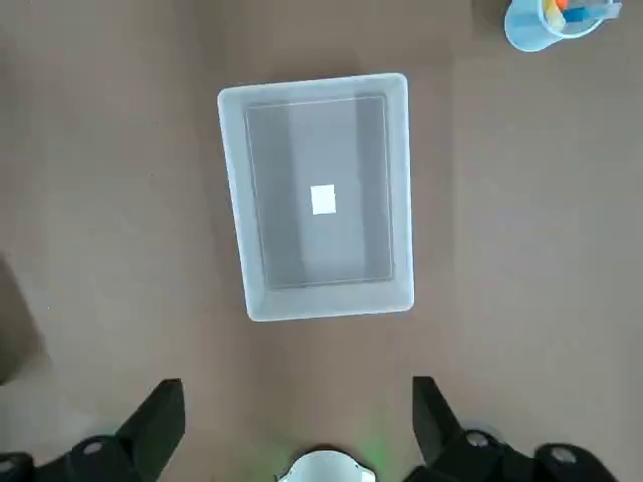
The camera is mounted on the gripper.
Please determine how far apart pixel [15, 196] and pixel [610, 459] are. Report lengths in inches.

44.9

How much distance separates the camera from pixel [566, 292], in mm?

643

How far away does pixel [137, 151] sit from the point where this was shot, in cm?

59.7

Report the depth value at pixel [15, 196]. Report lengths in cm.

61.7

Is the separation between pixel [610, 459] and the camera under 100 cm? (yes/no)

Yes

